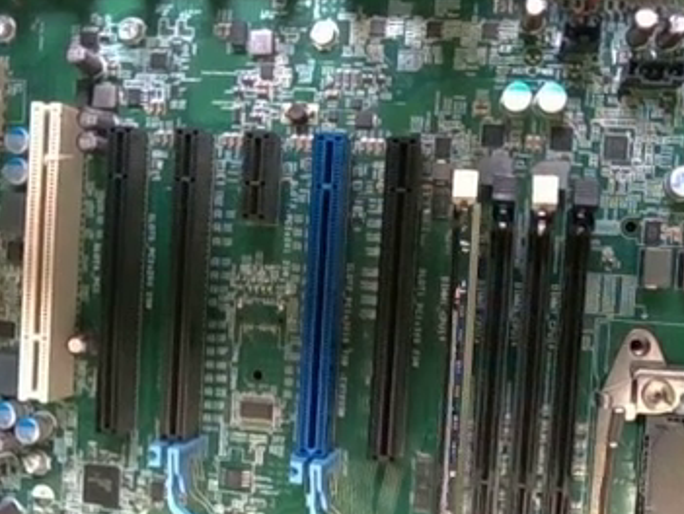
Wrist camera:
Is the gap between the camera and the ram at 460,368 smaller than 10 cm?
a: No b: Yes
a
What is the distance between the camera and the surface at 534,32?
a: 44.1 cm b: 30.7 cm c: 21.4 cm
c
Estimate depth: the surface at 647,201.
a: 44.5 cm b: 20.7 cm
b
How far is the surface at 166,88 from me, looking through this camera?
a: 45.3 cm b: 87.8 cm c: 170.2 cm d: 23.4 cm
d
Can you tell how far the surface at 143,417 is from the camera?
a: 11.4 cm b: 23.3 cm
b
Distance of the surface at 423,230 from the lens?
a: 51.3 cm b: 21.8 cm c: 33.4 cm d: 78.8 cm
b
